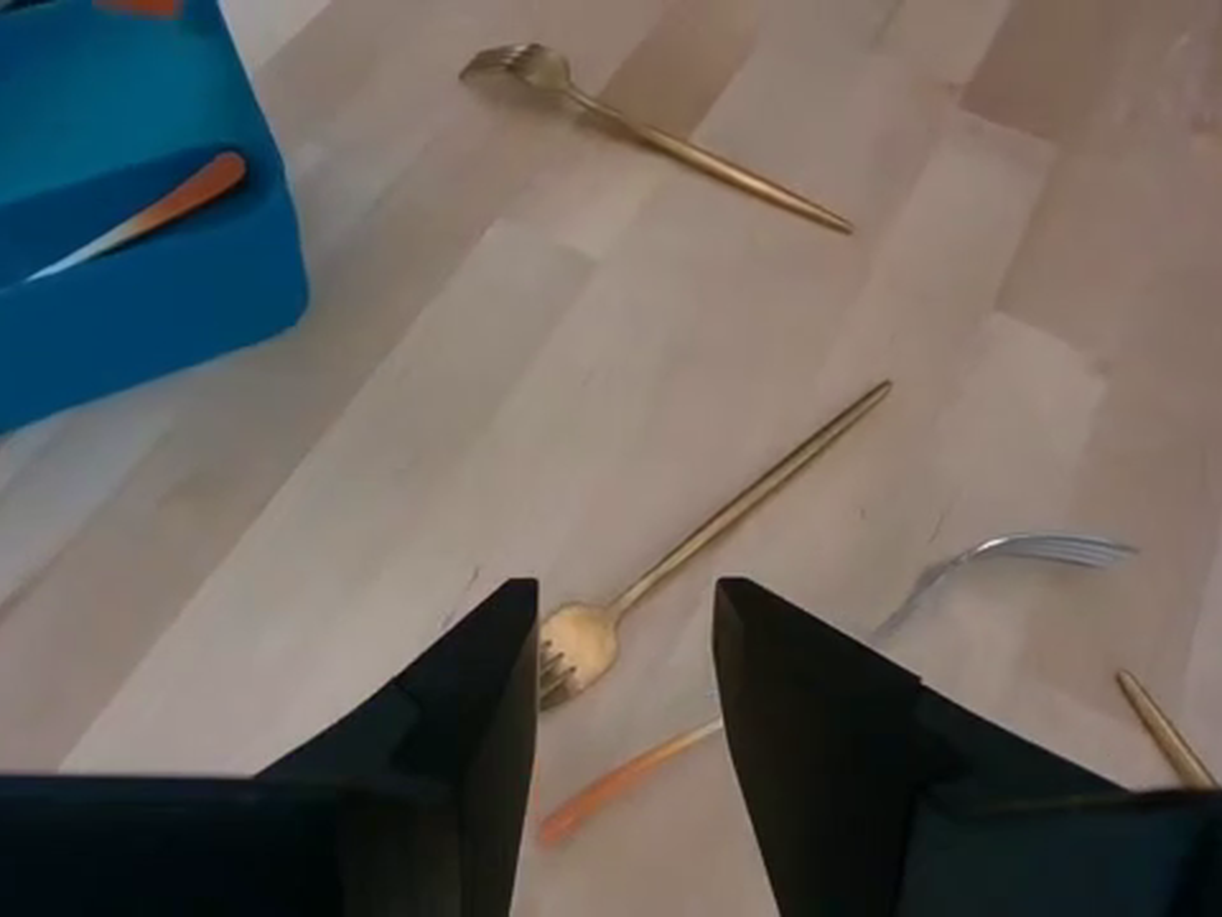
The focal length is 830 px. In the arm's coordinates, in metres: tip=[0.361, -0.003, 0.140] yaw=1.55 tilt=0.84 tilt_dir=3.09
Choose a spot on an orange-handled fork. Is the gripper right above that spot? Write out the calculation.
Orange-handled fork: pixel (948, 569)
Spot straight below the gripper: (567, 773)
Offset right in the image: about 0.124 m
Offset up in the image: about 0.063 m
Image right, in the arm's axes = (cos(yaw), sin(yaw)) = (cos(1.55), sin(1.55)) = (0.021, 1.000)
Image up, in the arm's axes = (-sin(yaw), cos(yaw)) = (-1.000, 0.021)
Move = offset right * image right + offset up * image up = 0.124 * (0.021, 1.000) + 0.063 * (-1.000, 0.021) = (-0.060, 0.125) m
New position = tip + move = (0.361, -0.003) + (-0.060, 0.125) = (0.301, 0.122) m
Length of the move = sqrt((-0.060)^2 + 0.125^2) = 0.139 m
Lined up (within 0.02 m)? 0.139 >= 0.02, so no
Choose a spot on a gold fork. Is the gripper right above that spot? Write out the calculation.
Gold fork: pixel (706, 541)
Spot straight below the gripper: (567, 773)
Offset right in the image: about 0.046 m
Offset up in the image: about 0.072 m
Image right, in the arm's axes = (cos(yaw), sin(yaw)) = (cos(1.55), sin(1.55)) = (0.021, 1.000)
Image up, in the arm's axes = (-sin(yaw), cos(yaw)) = (-1.000, 0.021)
Move = offset right * image right + offset up * image up = 0.046 * (0.021, 1.000) + 0.072 * (-1.000, 0.021) = (-0.071, 0.048) m
New position = tip + move = (0.361, -0.003) + (-0.071, 0.048) = (0.290, 0.045) m
Length of the move = sqrt((-0.071)^2 + 0.048^2) = 0.086 m
Lined up (within 0.02 m)? 0.086 >= 0.02, so no
